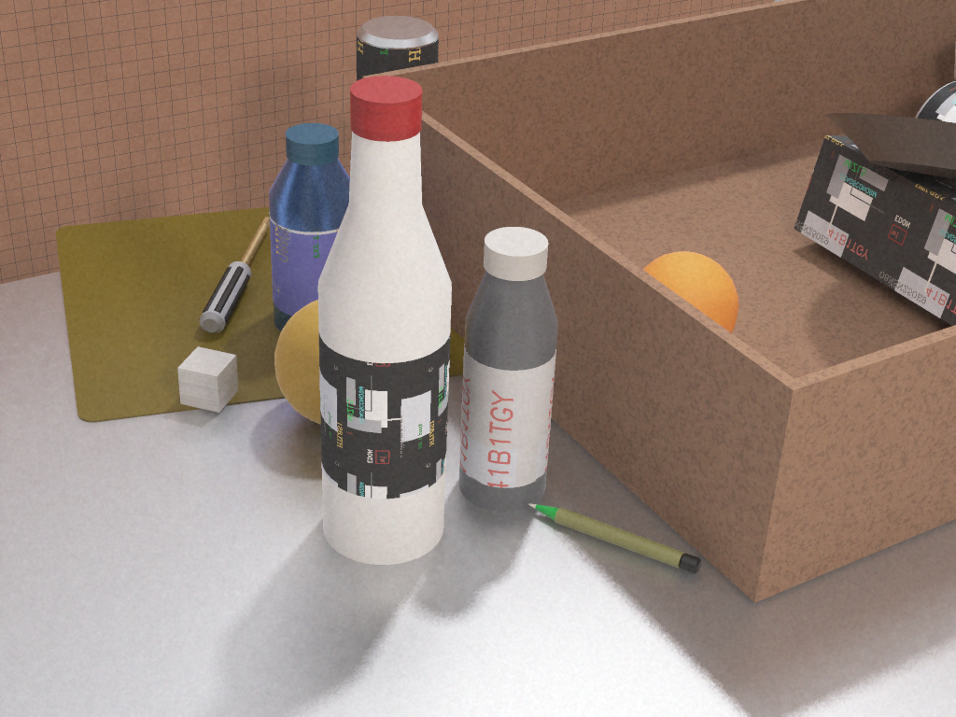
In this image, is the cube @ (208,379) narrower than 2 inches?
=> yes
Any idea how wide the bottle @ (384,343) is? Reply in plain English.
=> About 2.3 inches, judging by the image.
